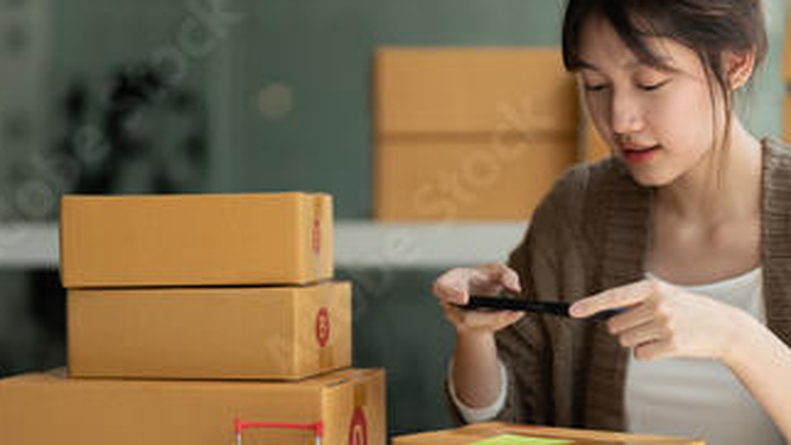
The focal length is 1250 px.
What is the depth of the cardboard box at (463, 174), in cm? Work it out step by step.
Endpoints: (374, 162), (575, 162)
Physical span ≈ 39.2 cm
Apparent span = 575 - 374 = 201 px
Depth = focal length · physical span / apparent span = 1250 · 39.2 / 201 = 243.8 cm
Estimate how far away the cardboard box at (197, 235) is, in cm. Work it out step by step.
Endpoints: (60, 243), (333, 240)
Physical span ≈ 27.7 cm
Apparent span = √((333 - 60)² + (243 - 240)²) = 273 px
Depth = focal length · physical span / apparent span = 1250 · 27.7 / 273 = 126.8 cm
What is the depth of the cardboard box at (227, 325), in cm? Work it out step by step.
Endpoints: (67, 339), (352, 328)
Physical span ≈ 28.9 cm
Apparent span = √((352 - 67)² + (339 - 328)²) = 285 px
Depth = focal length · physical span / apparent span = 1250 · 28.9 / 285 = 126.8 cm
